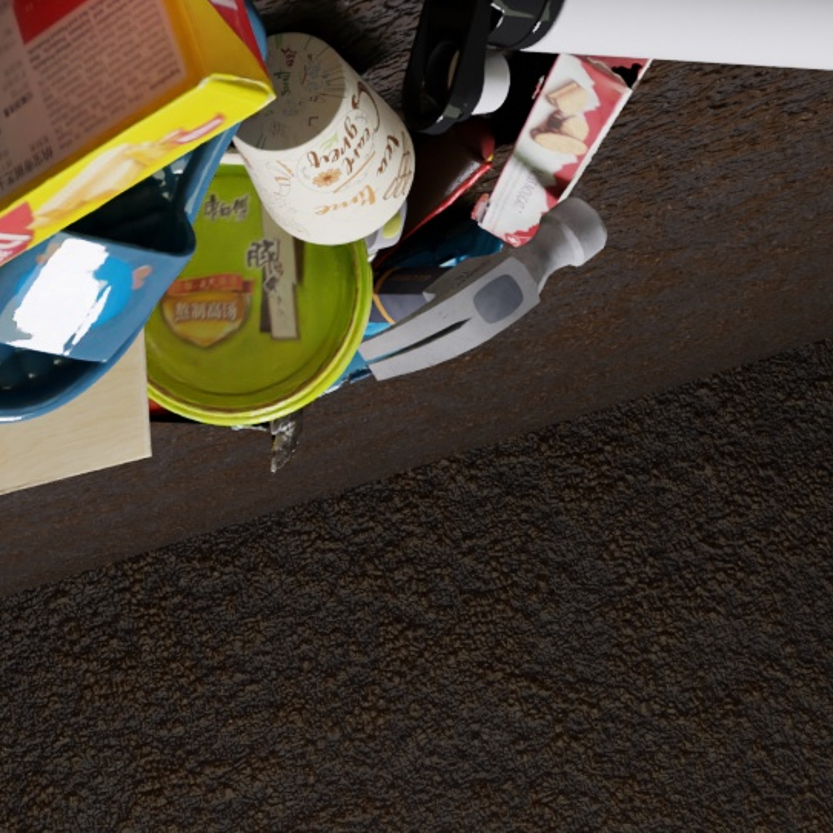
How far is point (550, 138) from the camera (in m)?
0.754
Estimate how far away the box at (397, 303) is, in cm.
107.1
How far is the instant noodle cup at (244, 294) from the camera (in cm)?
77.5
